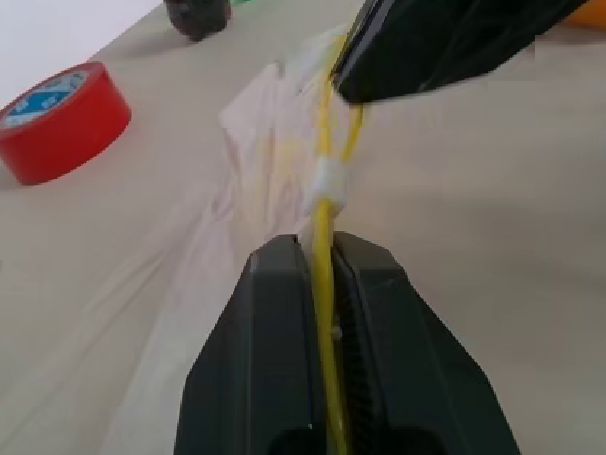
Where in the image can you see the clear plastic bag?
(241, 162)

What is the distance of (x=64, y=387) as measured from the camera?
0.786 feet

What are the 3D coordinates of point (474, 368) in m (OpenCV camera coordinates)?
(0.020, 0.016, 0.068)

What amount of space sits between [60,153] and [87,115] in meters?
0.04

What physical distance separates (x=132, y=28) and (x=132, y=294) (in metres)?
0.52

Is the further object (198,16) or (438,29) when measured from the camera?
(198,16)

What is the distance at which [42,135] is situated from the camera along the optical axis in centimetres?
41.8

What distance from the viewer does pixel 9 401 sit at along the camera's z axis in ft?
0.81

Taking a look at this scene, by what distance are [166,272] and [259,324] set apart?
0.21 meters

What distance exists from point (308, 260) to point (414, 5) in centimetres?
5.2

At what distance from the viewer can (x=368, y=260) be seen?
0.265 ft

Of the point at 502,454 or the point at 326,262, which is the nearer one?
the point at 502,454

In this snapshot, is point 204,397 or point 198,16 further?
point 198,16

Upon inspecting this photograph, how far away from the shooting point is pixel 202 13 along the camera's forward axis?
1.709 ft

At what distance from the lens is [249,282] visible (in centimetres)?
7.6

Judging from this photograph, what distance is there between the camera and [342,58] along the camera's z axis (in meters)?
0.12

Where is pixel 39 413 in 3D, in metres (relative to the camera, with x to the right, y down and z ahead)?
(-0.109, 0.078, 0.233)

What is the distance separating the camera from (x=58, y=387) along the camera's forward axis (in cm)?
24.1
